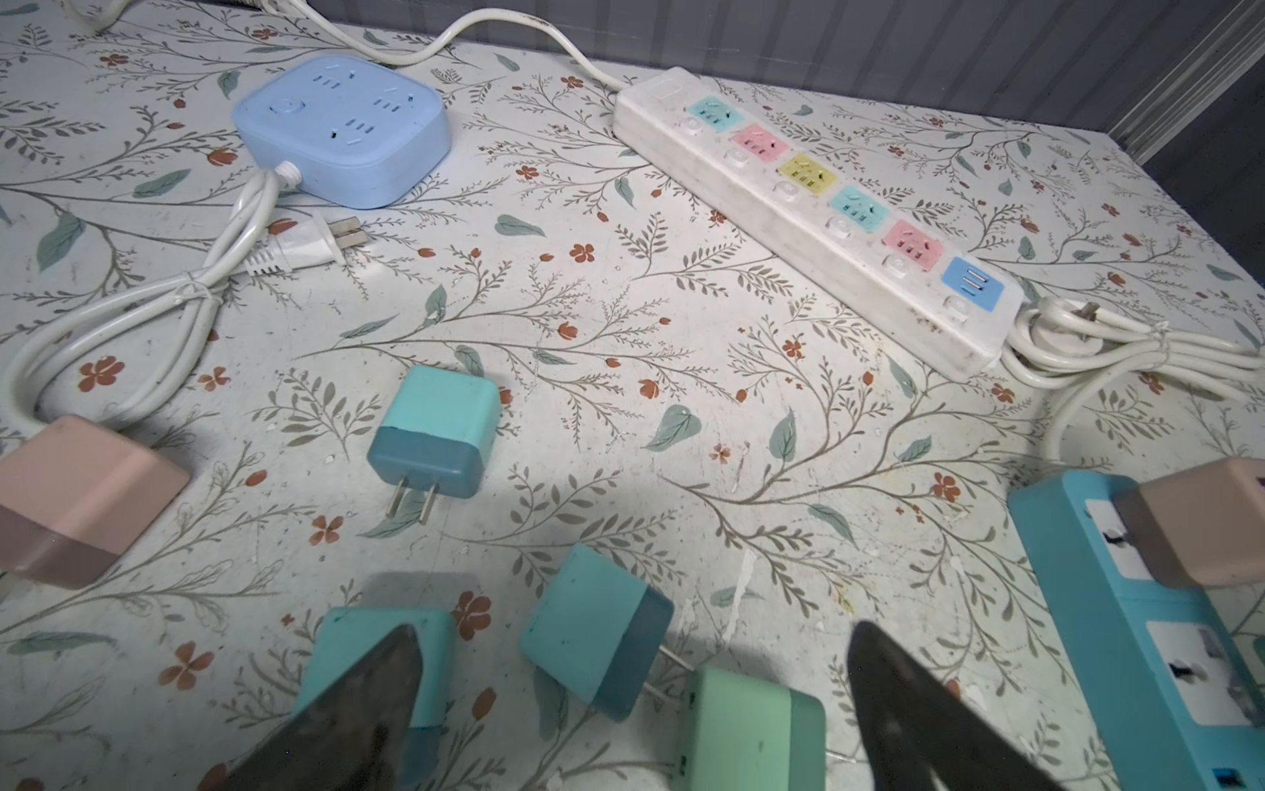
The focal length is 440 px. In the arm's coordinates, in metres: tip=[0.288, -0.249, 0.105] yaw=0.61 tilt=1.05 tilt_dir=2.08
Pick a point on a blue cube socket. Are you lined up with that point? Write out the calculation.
Blue cube socket: pixel (595, 633)
Spot straight below the gripper: (597, 673)
Gap right in the picture ≈ -0.001 m
Gap up in the picture ≈ 0.011 m
Picture right, in the arm's axes = (cos(yaw), sin(yaw)) = (cos(0.61), sin(0.61)) = (0.820, 0.573)
Picture up, in the arm's axes = (-sin(yaw), cos(yaw)) = (-0.573, 0.820)
Move = gap right × picture right + gap up × picture up = -0.001 × (0.820, 0.573) + 0.011 × (-0.573, 0.820) = (-0.007, 0.008) m
Goal = tip + move = (0.288, -0.249) + (-0.007, 0.008) = (0.281, -0.241) m
Distance to move = √((-0.007)² + 0.008²) = 0.011 m
Lined up (within 0.02 m)? 0.011 < 0.02, so yes
